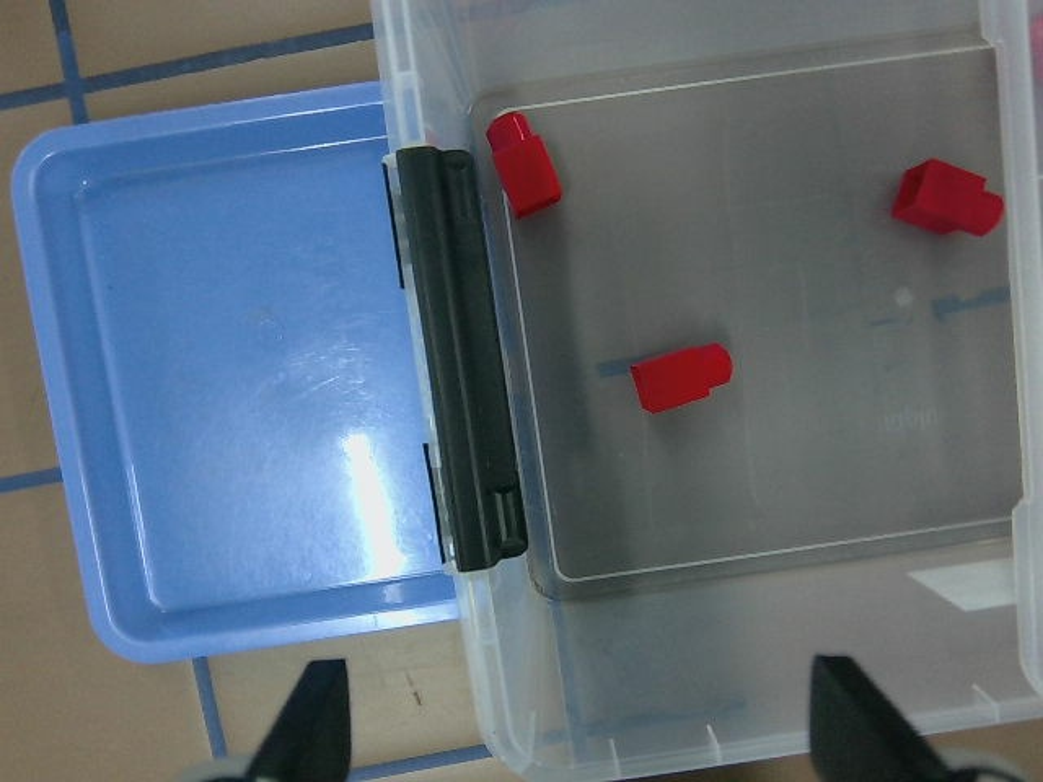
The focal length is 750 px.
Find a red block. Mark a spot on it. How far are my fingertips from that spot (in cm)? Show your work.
Where the fingertips would meet: at (583, 664), depth ≈ 16.0 cm
Red block: at (675, 378), depth ≈ 46.1 cm
Ahead = object depth − fingertip depth = 46.1 − 16.0 = 30.1 cm
Right of the fingertips ≈ 7.8 cm
Down from the fingertips ≈ -6.5 cm
Straight-line distance = √(ahead² + right² + down²) = √(30.1² + 7.8² + (-6.5)²) = 31.8 cm
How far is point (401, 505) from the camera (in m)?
0.499
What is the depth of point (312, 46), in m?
0.482
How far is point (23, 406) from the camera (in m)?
0.494
